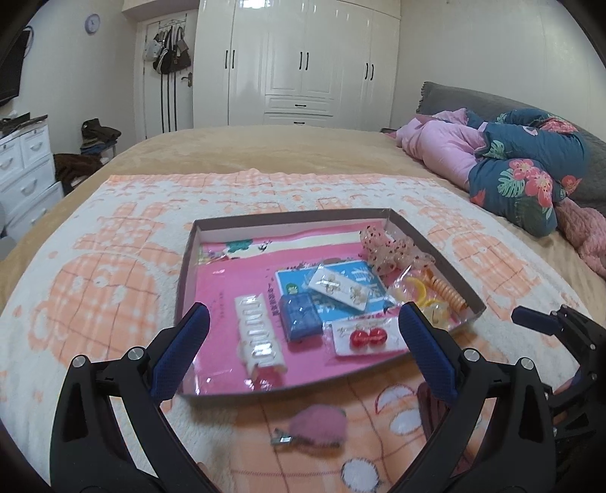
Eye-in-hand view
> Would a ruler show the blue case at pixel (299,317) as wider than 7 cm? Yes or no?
no
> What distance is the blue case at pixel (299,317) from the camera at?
19.3 cm
